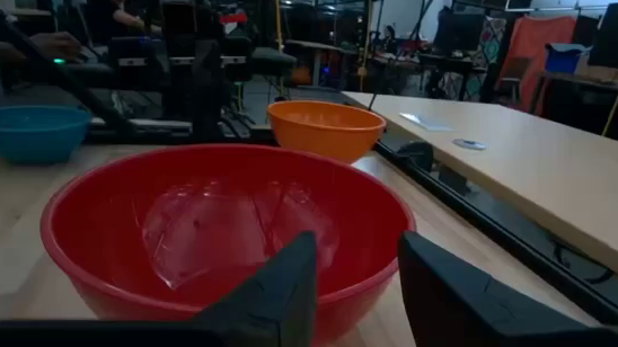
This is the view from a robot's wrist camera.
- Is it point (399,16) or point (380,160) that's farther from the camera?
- point (399,16)
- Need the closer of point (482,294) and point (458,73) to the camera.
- point (482,294)
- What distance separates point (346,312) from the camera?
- 0.179 m
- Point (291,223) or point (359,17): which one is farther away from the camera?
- point (359,17)
